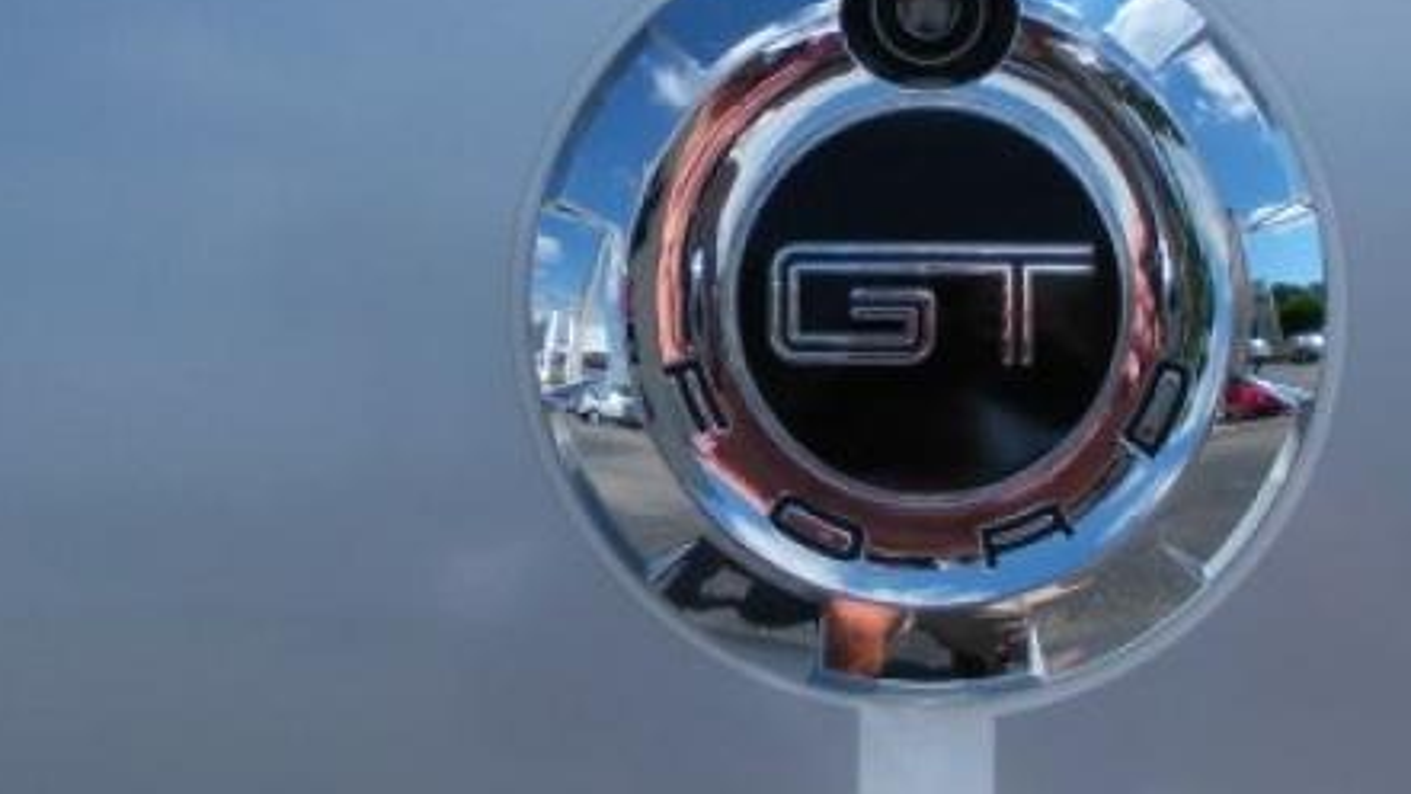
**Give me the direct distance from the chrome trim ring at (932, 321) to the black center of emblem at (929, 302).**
0.4 cm

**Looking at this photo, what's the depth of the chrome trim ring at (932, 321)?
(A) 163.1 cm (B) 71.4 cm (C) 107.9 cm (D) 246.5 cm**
B

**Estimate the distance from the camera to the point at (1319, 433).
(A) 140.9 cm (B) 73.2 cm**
B

